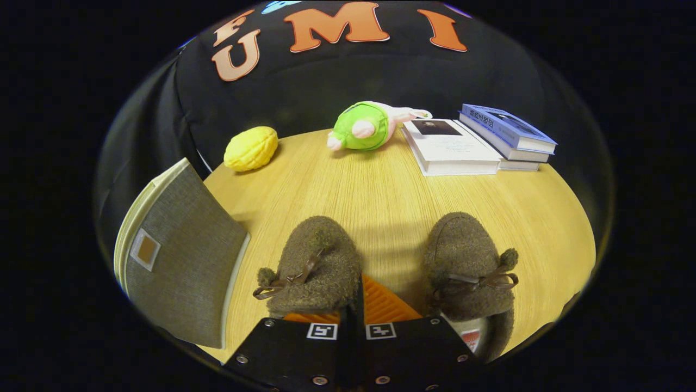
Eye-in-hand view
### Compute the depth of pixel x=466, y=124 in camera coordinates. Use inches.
15.5

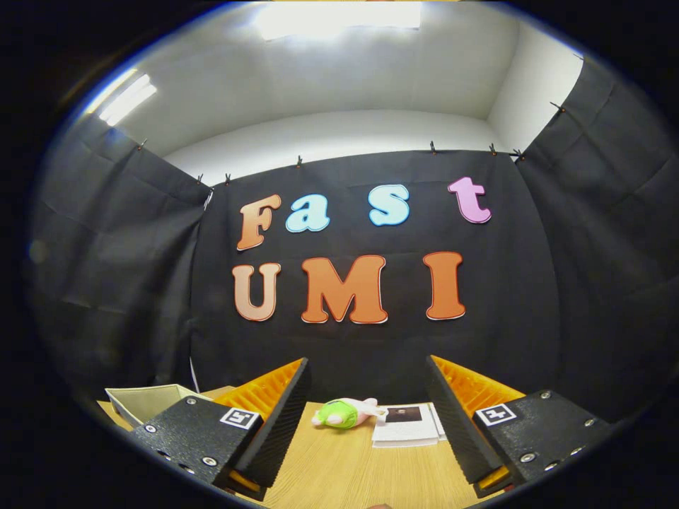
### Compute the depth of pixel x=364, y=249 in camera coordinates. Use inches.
39.5

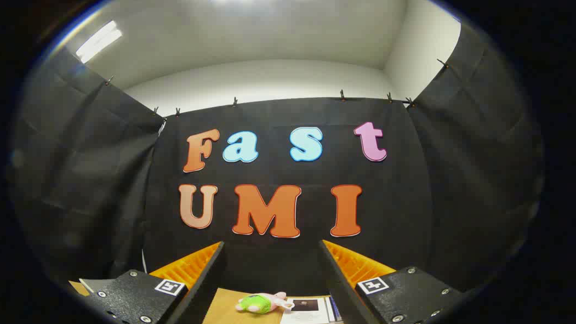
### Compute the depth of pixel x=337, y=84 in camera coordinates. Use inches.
70.8

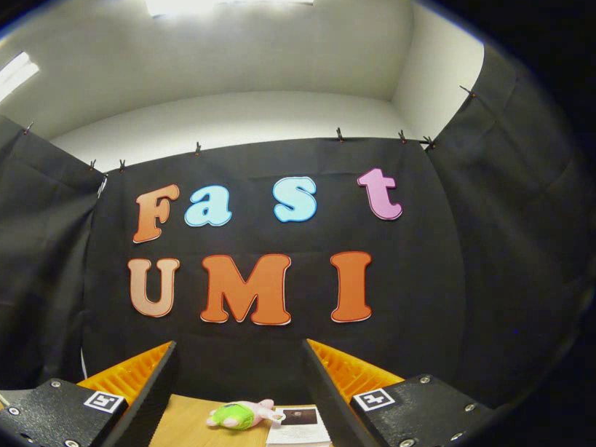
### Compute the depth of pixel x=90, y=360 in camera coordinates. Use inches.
26.1

